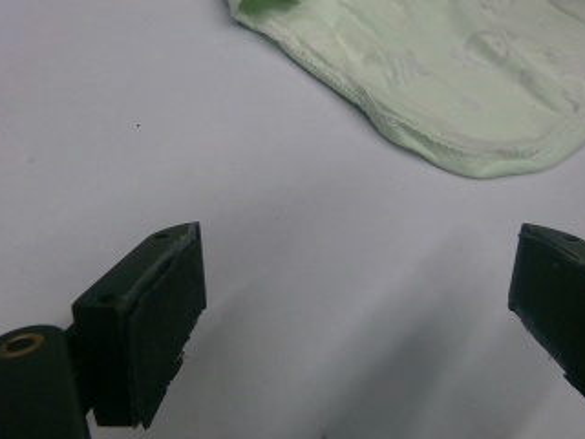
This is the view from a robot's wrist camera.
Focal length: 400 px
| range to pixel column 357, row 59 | 17.3 centimeters |
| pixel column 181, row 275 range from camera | 8.2 centimeters |
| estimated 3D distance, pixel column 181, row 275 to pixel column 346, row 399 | 5.6 centimeters |
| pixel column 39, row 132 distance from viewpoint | 14.5 centimeters |
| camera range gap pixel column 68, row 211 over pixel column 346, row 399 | 2.5 centimeters |
